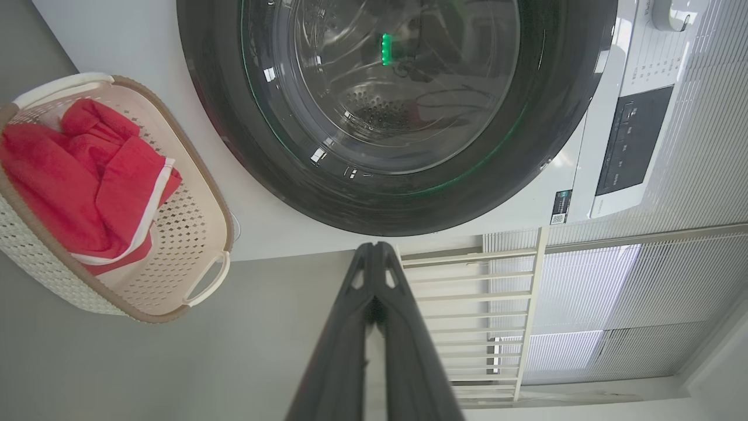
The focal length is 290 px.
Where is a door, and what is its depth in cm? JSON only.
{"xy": [556, 117], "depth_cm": 34.7}
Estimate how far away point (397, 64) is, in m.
0.41
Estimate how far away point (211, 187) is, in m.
0.45
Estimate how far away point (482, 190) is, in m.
0.42
